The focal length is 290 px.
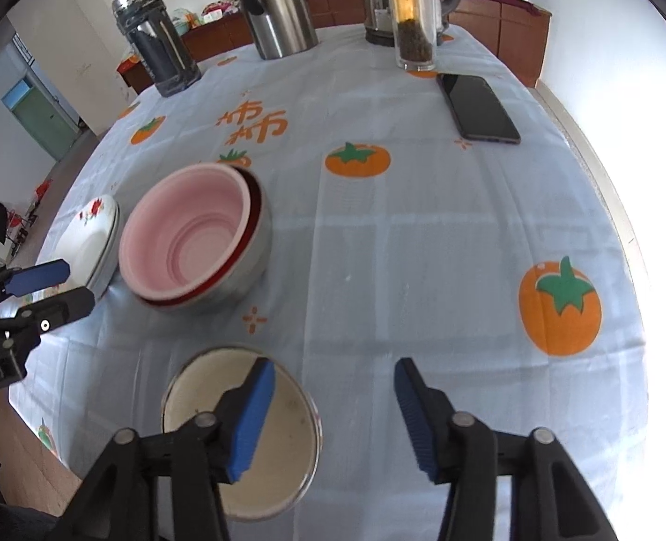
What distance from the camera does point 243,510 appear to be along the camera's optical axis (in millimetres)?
110

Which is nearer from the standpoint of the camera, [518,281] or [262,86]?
[518,281]

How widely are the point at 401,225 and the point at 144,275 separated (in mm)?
210

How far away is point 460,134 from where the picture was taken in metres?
0.267

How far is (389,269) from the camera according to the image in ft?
0.695

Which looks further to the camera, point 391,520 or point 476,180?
point 476,180

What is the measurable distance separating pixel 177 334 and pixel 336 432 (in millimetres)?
158

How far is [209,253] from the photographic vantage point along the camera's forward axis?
0.231m

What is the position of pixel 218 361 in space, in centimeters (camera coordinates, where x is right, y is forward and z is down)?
(-7.0, 15.8, 5.4)

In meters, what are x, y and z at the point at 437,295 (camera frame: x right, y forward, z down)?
(0.075, 0.196, 0.017)

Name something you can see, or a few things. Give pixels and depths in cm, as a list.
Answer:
- pink bowl [185,234]: 23.9 cm
- black phone [479,108]: 27.8 cm
- tablecloth [434,234]: 21.8 cm
- red bowl [253,225]: 17.9 cm

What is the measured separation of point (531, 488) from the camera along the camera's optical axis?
44 mm

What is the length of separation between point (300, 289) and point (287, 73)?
0.414 meters

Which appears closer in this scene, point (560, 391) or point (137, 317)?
point (560, 391)

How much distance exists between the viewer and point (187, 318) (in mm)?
225

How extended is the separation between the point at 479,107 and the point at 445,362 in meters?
0.304

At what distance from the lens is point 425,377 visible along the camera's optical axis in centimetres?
17.2

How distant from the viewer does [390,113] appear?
0.988 feet
